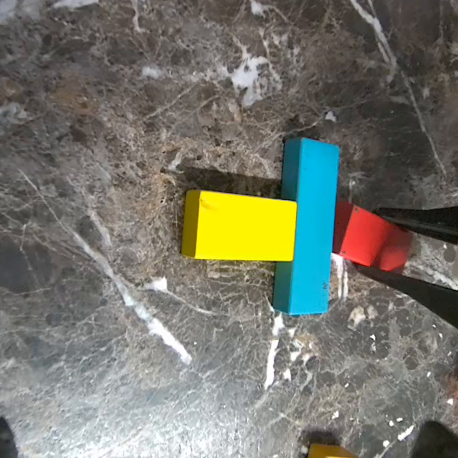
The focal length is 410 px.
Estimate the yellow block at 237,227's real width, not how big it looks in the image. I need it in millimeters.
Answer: Around 30 mm
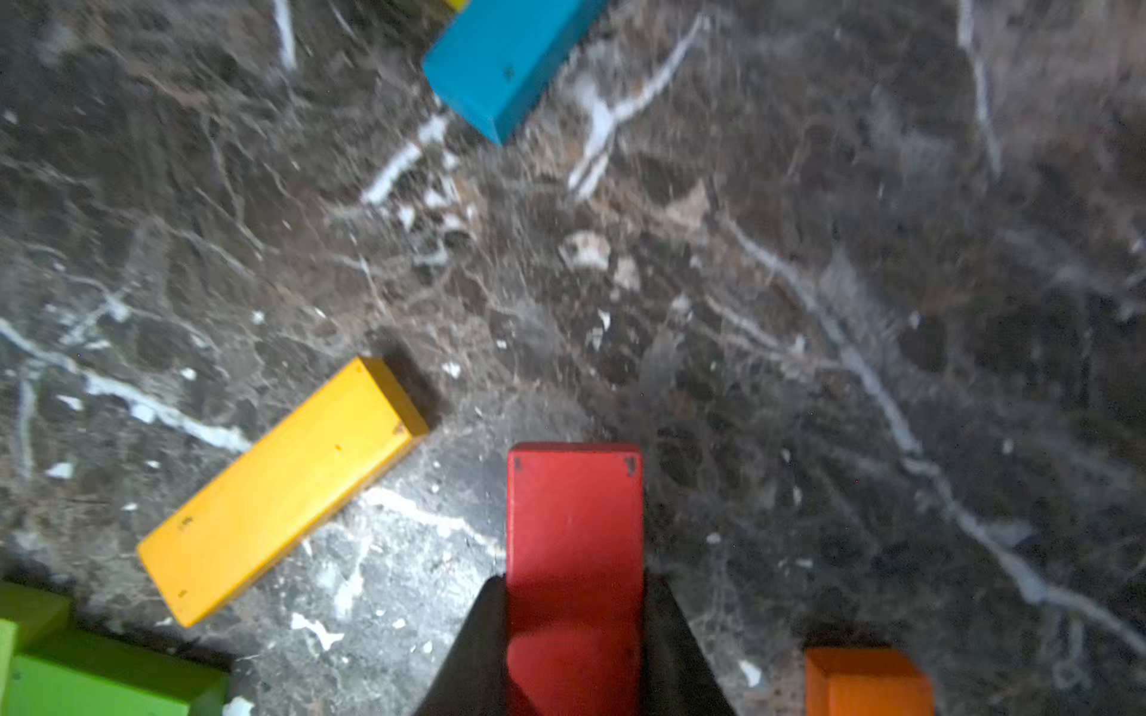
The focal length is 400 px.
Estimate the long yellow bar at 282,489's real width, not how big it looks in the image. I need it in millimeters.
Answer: Around 31 mm
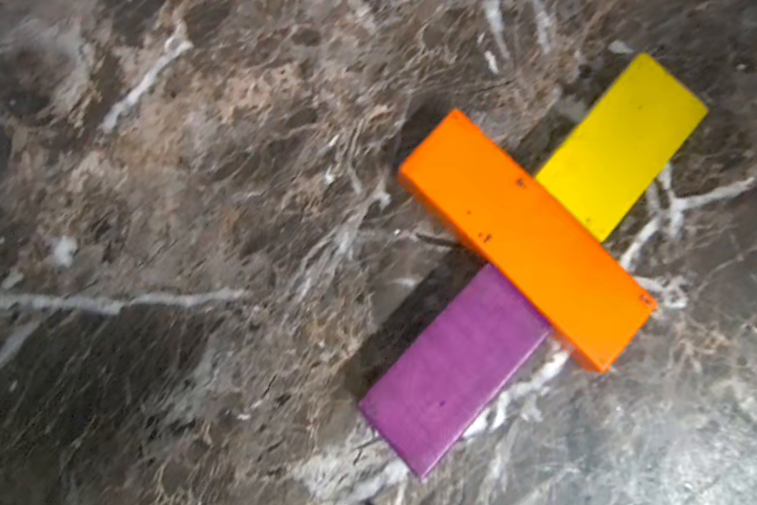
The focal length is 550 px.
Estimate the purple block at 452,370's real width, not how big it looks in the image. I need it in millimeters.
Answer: Around 29 mm
